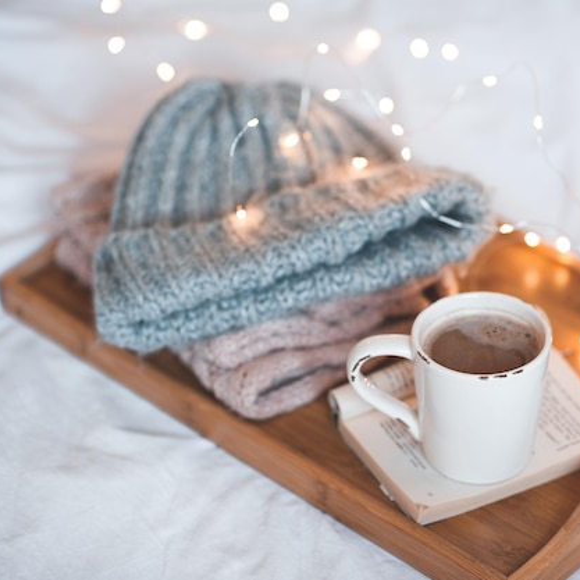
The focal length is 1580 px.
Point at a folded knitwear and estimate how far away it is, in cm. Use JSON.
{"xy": [258, 348], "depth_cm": 102.7}
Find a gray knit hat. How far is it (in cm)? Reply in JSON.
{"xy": [283, 219], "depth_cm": 104.8}
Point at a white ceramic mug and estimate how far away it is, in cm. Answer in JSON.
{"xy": [465, 399], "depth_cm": 91.3}
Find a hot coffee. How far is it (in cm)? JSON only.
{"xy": [484, 344], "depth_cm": 94.2}
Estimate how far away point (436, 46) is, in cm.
129.5
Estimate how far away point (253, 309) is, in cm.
102.3
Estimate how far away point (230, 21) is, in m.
1.39
